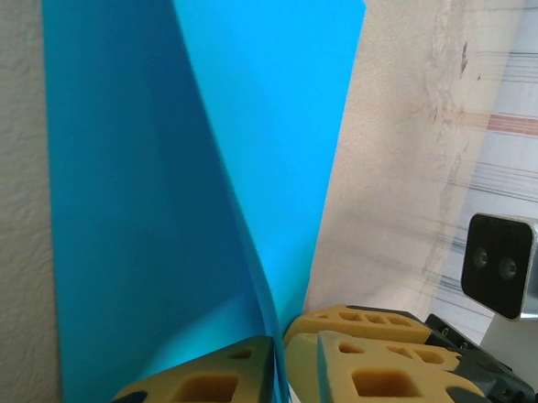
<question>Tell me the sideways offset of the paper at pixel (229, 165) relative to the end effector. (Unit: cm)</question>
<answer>1.6 cm left</answer>
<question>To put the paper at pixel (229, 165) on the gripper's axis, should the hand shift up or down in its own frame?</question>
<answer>up</answer>
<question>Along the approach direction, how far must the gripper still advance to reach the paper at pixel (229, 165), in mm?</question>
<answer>approximately 18 mm</answer>
